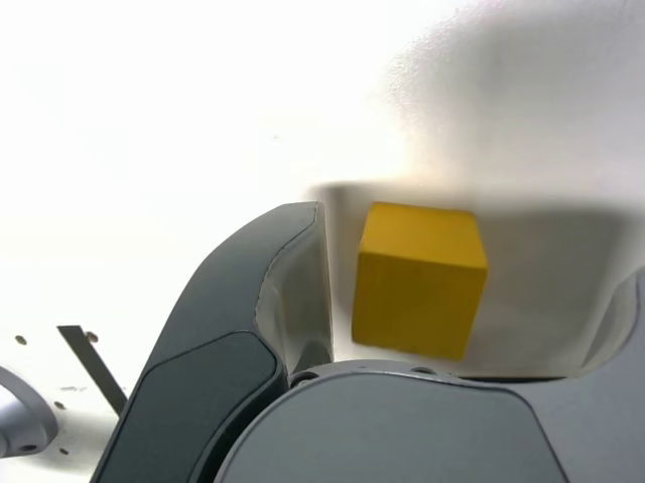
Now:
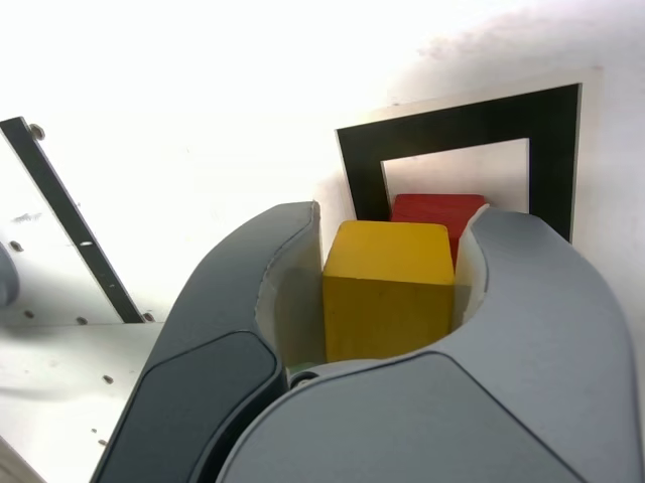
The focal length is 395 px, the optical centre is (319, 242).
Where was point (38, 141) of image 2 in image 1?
[93, 343]
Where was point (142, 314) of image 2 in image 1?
hidden
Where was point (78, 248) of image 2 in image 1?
[118, 414]
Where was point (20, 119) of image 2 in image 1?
[79, 327]
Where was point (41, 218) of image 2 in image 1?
[86, 390]
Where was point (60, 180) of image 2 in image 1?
[109, 370]
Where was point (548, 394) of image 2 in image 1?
out of view
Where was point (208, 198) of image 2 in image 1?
hidden
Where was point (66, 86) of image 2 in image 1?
[122, 313]
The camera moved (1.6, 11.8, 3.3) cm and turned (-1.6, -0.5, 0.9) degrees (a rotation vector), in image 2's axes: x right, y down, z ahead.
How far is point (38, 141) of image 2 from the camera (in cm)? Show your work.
Match in image 1: (93, 343)
Lens distortion: small
With the camera's turn undone = (93, 343) rotated by (1.6, 0.5, -0.9) degrees = (101, 334)
Shift in y = 334 − 141 = 193 px
Pixels from centre = 334 − 242 = 92 px
Depth = (focal length × move down − pixels from centre × move ahead) / shift = (395 × 11.8 − 92 × 3.3) / 193 = (4661 − 303.6) / 193 = 4357.4 / 193 = 22.6 cm
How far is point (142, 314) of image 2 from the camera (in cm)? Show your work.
Match in image 1: hidden, so can't triangulate
Depth by eye ≈ 27.9 cm
